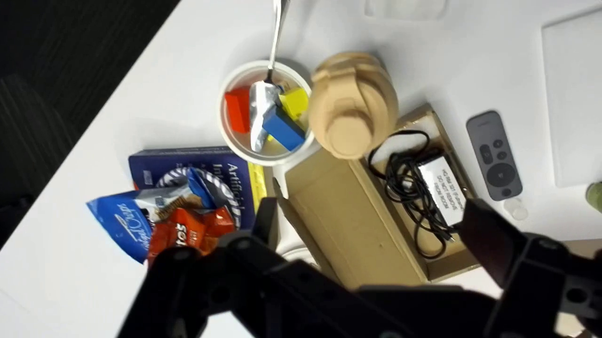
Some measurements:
direct distance pixel 231,158–pixel 250,238 (centimetres) = 45
cardboard box (x, y) = 371,226
